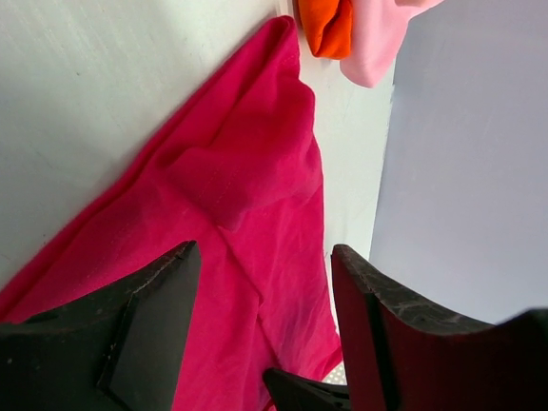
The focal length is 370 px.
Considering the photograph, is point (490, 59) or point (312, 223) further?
point (490, 59)

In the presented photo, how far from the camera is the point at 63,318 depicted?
7.4cm

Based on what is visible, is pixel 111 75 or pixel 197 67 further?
pixel 197 67

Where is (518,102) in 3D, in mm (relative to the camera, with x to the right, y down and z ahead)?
(265, -112, 401)

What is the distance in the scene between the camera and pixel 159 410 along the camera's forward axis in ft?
0.330

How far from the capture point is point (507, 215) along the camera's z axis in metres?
0.519

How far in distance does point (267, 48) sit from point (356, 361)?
143 millimetres

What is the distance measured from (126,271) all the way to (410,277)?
2.400ft

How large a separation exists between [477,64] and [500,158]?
13.1cm

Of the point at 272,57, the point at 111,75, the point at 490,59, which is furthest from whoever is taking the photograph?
the point at 490,59

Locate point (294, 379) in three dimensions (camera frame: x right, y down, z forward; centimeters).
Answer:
(2.1, 17.7, 37.8)

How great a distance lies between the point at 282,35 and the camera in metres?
0.181

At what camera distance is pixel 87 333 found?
0.064 m

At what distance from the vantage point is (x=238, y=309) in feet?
0.838

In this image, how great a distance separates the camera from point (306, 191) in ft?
0.789

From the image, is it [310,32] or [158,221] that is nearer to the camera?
[158,221]

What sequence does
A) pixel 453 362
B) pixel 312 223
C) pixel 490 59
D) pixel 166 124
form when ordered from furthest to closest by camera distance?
1. pixel 490 59
2. pixel 312 223
3. pixel 166 124
4. pixel 453 362

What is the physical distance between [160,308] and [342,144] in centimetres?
27.4

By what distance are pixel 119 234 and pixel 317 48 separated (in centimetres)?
13.9

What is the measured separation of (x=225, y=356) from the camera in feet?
0.889

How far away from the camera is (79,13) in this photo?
104 millimetres

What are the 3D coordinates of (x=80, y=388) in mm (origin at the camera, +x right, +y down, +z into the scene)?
(-33, 31, 62)

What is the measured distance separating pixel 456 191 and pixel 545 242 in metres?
0.137
